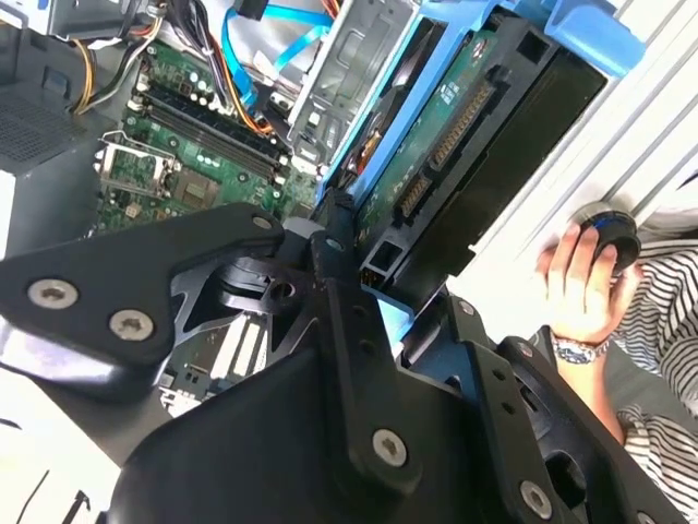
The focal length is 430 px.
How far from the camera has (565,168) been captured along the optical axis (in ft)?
1.48

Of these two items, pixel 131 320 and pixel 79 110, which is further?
pixel 79 110

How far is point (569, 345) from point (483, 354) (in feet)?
1.62

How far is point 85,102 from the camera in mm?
392

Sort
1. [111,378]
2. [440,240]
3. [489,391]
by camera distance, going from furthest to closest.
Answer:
[440,240] → [489,391] → [111,378]

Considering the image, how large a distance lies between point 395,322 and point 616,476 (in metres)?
0.06

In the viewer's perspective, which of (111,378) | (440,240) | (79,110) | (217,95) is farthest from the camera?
(79,110)

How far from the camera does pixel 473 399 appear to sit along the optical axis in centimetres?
8.6

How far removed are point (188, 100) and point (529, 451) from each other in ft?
1.37

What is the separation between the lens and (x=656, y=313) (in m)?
0.72

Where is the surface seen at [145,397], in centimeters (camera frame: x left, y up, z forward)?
(3.1, -2.1, 6.7)

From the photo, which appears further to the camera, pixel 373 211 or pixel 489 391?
pixel 373 211

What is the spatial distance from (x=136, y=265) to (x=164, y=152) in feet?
1.29

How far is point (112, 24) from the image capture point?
30.5 centimetres

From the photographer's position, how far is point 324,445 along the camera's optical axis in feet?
0.22

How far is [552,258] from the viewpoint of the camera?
0.49 meters

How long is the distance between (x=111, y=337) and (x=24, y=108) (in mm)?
418

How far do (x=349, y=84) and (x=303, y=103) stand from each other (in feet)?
0.10

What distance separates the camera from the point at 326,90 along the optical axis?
28.0 centimetres

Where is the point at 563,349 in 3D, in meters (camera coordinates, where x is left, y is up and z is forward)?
(-0.271, -0.112, 0.539)

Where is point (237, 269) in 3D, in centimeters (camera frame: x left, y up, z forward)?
(2.6, -0.2, 10.5)

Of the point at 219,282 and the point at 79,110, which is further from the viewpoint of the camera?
the point at 79,110

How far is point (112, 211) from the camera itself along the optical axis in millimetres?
471
